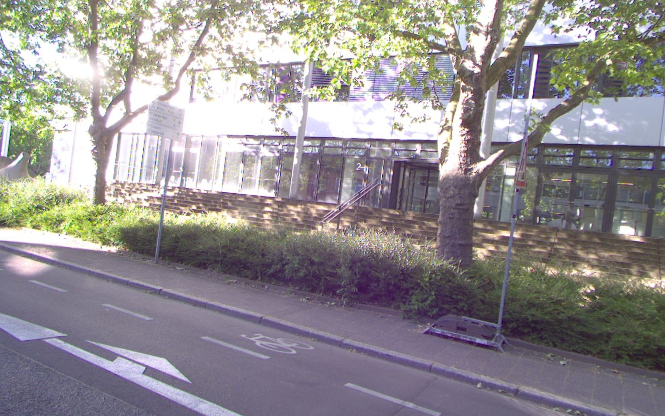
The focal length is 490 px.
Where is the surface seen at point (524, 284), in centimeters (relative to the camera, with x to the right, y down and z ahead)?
(317, 123, 835)

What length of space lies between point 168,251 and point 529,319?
7.81 meters

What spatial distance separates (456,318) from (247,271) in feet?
14.5

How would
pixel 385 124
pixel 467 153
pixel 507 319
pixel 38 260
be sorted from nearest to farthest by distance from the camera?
1. pixel 507 319
2. pixel 467 153
3. pixel 38 260
4. pixel 385 124

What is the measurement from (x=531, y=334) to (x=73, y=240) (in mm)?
11297

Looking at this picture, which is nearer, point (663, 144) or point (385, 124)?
point (663, 144)

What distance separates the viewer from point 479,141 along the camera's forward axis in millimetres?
8868

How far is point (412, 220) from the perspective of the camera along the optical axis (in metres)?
17.3

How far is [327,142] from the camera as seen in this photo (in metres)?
29.9

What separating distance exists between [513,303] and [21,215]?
13.6 metres

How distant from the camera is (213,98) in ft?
52.3

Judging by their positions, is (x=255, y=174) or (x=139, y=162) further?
(x=139, y=162)

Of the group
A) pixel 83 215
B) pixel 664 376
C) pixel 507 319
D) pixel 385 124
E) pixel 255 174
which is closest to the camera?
pixel 664 376

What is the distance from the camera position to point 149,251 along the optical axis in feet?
38.1

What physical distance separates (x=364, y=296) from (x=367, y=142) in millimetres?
15444

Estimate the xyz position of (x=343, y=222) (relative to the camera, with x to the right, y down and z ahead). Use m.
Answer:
(0.37, 0.49, 17.48)

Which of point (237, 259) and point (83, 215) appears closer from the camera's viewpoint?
point (237, 259)

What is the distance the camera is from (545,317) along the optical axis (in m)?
7.39

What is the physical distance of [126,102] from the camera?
15114 mm

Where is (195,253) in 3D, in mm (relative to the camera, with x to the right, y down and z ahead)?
(-3073, 990, 10859)

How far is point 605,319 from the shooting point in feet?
25.8

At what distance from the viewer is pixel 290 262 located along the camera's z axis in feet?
31.4

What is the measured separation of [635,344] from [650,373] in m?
0.40
